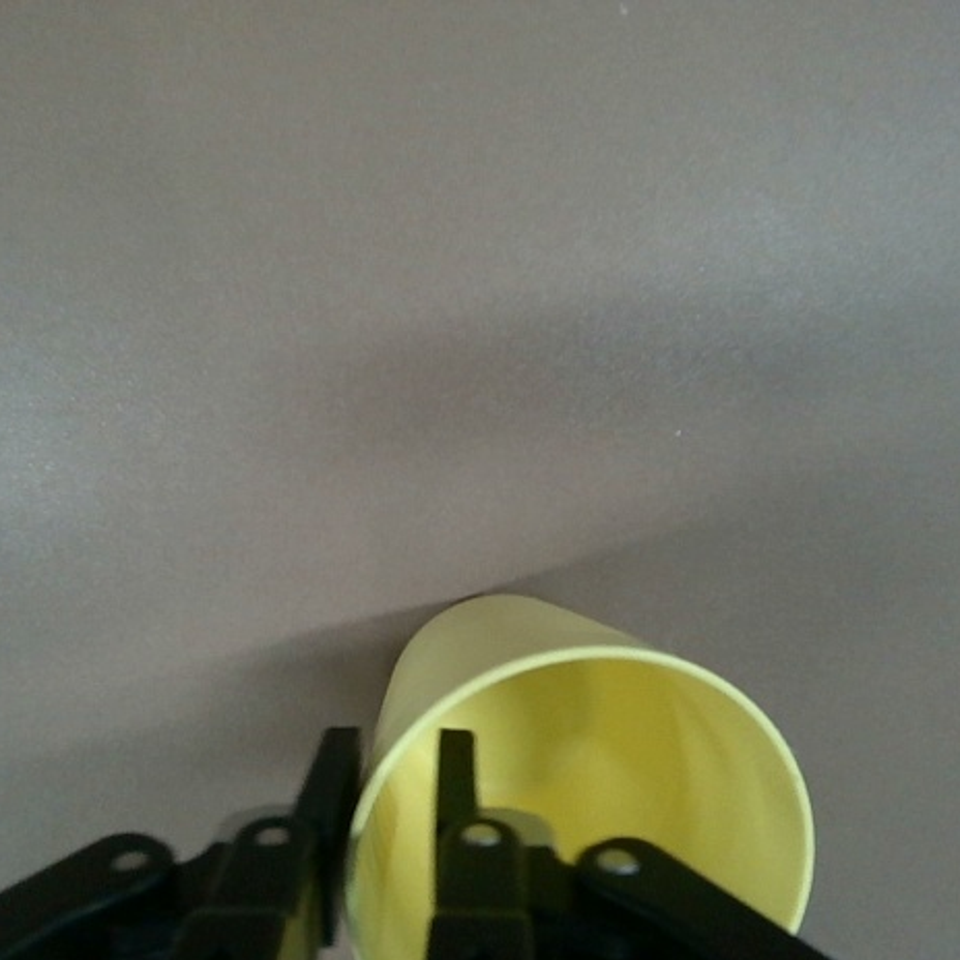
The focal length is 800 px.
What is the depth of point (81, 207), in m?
0.184
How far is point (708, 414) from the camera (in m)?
0.205
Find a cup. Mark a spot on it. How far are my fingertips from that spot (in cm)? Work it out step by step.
Where the fingertips would meet: at (396, 808), depth ≈ 16.4 cm
Cup: at (609, 739), depth ≈ 19.0 cm
Ahead = object depth - fingertip depth = 19.0 - 16.4 = 2.6 cm
Right of the fingertips ≈ 4.9 cm
Down from the fingertips ≈ -0.7 cm
Total distance = √(ahead² + right² + down²) = √(2.6² + 4.9² + (-0.7)²) = 5.6 cm
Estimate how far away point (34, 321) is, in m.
0.185
